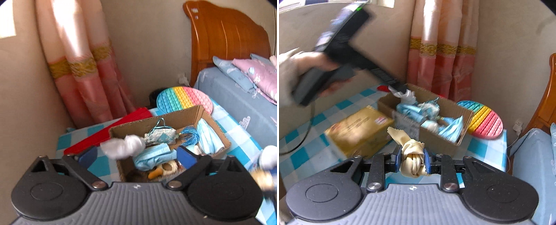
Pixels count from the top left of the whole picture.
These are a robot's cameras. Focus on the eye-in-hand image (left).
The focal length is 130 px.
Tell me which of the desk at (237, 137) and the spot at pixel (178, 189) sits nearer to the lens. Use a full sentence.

Between the desk at (237, 137) and the spot at pixel (178, 189), the one that comes first in depth is the spot at pixel (178, 189).

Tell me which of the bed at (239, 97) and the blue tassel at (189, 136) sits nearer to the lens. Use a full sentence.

Between the bed at (239, 97) and the blue tassel at (189, 136), the one that comes first in depth is the blue tassel.

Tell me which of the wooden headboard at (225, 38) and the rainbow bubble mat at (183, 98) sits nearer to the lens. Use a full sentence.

Between the wooden headboard at (225, 38) and the rainbow bubble mat at (183, 98), the one that comes first in depth is the rainbow bubble mat.

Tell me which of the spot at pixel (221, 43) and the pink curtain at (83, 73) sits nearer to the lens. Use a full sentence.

Between the spot at pixel (221, 43) and the pink curtain at (83, 73), the one that comes first in depth is the pink curtain at (83, 73).

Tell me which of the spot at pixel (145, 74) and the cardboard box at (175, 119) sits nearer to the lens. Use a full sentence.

Between the spot at pixel (145, 74) and the cardboard box at (175, 119), the one that comes first in depth is the cardboard box at (175, 119).

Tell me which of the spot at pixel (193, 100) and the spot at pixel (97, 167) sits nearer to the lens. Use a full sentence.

Between the spot at pixel (193, 100) and the spot at pixel (97, 167), the one that comes first in depth is the spot at pixel (97, 167).

